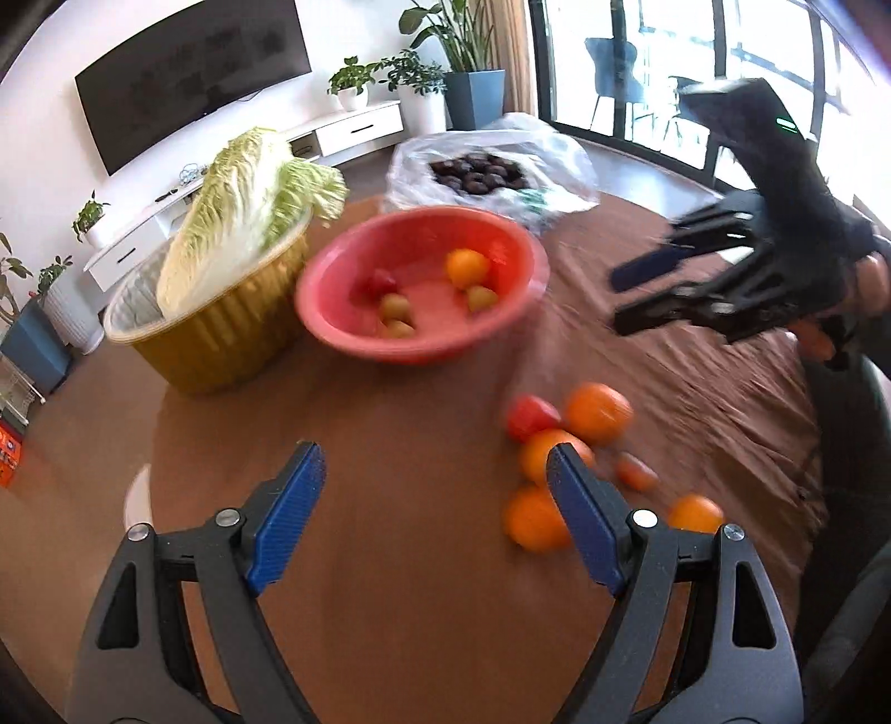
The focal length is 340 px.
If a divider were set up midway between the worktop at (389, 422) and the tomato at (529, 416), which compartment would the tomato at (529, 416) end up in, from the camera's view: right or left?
right
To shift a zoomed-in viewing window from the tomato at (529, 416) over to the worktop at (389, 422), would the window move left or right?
left
